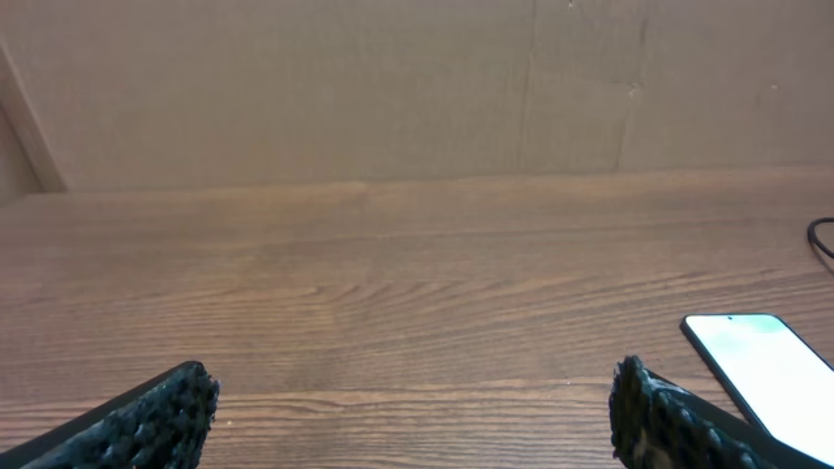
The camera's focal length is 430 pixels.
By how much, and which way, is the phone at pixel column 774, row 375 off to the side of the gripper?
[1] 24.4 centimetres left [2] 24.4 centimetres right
2
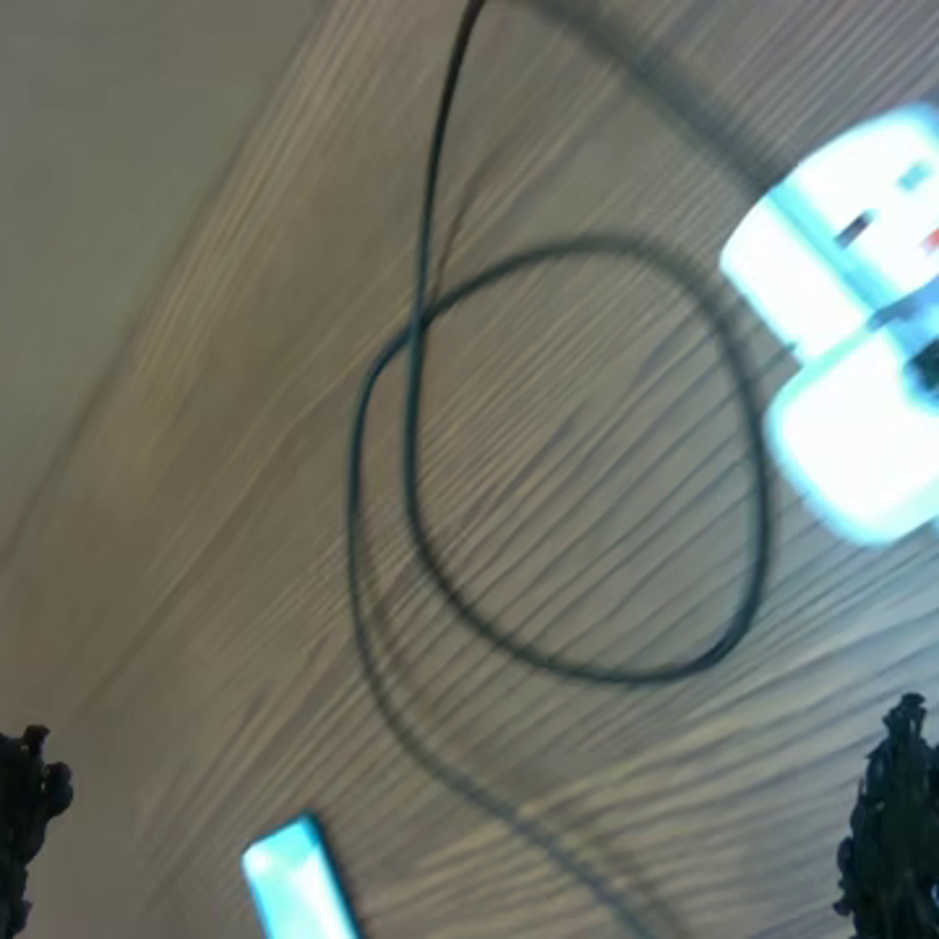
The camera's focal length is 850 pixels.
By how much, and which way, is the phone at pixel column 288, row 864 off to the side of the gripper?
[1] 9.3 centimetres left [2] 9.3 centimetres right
1
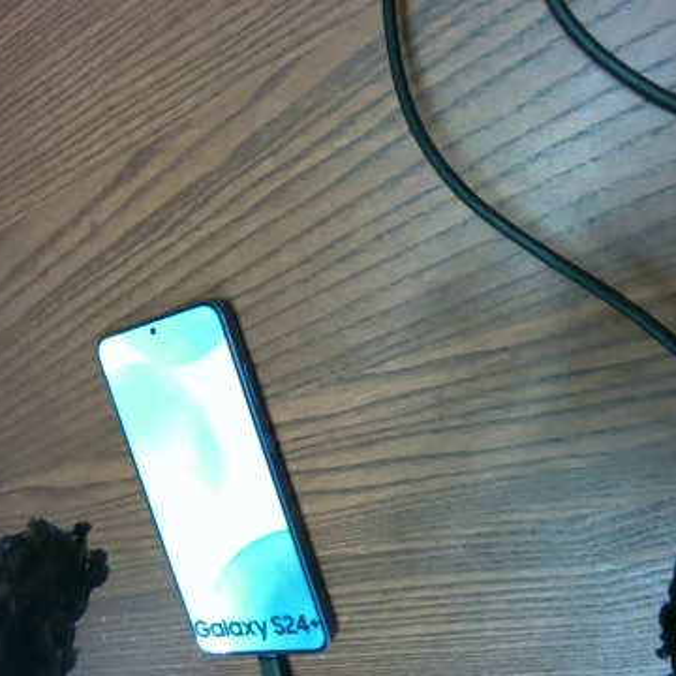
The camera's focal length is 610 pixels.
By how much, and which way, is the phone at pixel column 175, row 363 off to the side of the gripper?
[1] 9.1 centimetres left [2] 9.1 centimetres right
1
